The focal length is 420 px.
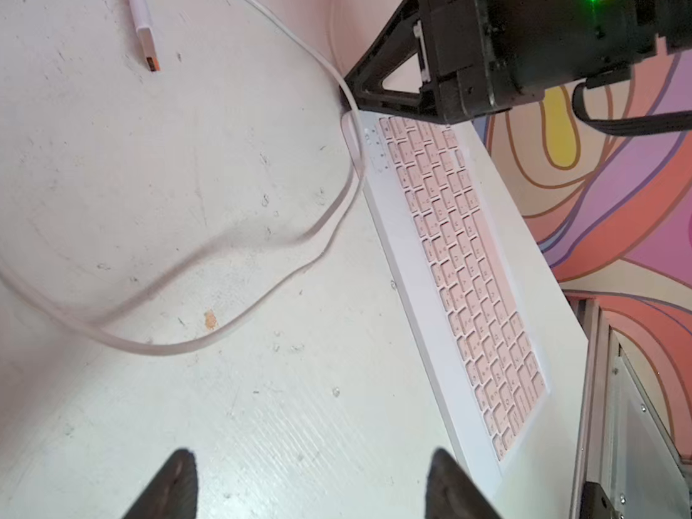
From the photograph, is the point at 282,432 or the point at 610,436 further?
the point at 610,436

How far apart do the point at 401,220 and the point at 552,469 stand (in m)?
0.234

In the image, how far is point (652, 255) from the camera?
473 mm

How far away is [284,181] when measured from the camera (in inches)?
8.61

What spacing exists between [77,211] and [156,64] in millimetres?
73

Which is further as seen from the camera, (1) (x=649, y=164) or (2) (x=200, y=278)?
(1) (x=649, y=164)

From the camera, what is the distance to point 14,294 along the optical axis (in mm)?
126

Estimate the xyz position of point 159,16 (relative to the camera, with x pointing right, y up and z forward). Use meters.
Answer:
(-0.088, 0.107, 0.184)

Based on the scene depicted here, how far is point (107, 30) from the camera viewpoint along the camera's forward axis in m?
0.165

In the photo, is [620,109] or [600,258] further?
[600,258]

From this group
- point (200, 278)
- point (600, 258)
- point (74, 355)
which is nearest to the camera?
point (74, 355)

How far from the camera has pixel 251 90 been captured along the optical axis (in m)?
0.215

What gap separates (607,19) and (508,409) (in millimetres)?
243

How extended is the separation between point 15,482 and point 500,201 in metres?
0.390

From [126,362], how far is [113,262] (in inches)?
1.37

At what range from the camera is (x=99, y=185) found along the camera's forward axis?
0.495ft

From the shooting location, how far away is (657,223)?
1.478ft

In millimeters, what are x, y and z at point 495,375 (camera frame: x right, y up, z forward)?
(107, -78, 324)

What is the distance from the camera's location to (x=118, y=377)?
0.473 feet

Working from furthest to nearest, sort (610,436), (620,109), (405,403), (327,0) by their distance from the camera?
(610,436) > (620,109) > (327,0) > (405,403)

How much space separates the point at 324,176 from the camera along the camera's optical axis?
241 millimetres

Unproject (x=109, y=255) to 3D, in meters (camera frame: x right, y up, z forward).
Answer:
(-0.089, 0.002, 0.149)

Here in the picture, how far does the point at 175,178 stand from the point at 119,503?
0.378ft
